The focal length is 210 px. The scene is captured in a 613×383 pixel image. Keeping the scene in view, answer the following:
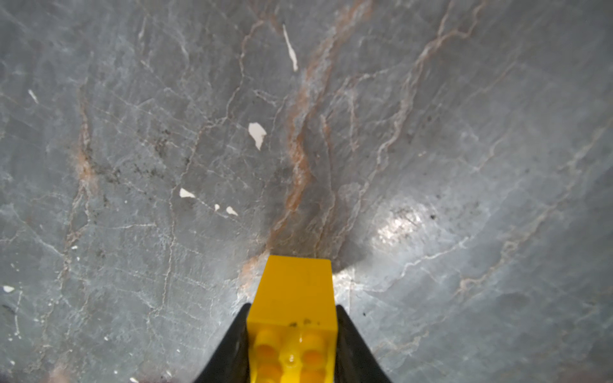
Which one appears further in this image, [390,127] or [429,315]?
[429,315]

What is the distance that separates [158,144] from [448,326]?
0.555ft

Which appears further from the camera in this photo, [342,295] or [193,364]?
[193,364]

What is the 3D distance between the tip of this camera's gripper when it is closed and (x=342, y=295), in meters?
0.031

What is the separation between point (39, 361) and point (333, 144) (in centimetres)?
27.2

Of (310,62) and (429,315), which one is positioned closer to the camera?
(310,62)

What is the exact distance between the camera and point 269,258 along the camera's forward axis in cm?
10.7

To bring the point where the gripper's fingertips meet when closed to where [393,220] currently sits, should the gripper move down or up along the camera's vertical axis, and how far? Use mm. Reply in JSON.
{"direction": "up", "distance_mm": 38}

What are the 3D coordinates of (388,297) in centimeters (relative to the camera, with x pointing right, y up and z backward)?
(4.8, -5.1, -11.1)

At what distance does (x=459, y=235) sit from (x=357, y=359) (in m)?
0.069

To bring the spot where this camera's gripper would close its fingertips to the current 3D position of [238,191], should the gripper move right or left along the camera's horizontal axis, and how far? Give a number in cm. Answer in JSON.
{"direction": "left", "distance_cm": 2.8}

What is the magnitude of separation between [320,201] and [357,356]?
56 millimetres

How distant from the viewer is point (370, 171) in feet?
0.309

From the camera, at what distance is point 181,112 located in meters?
0.098

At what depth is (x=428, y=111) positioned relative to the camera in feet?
0.278

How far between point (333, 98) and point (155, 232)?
11.3cm

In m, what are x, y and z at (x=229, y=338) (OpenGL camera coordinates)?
(-0.023, -0.048, -0.076)

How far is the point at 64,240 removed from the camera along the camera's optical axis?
13.0cm

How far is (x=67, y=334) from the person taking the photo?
155mm

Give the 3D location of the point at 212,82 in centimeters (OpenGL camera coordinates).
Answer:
(-3.6, 4.4, -9.3)

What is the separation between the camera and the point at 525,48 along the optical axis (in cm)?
7.5

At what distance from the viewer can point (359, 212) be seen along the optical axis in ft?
0.328

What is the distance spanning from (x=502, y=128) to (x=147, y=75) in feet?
0.487

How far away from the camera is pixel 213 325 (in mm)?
133

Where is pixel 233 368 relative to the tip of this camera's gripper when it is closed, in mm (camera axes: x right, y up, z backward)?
(-20, -2, 26)

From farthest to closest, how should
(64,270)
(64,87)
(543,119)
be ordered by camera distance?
(64,270) > (64,87) > (543,119)

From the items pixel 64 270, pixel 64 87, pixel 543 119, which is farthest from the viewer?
pixel 64 270
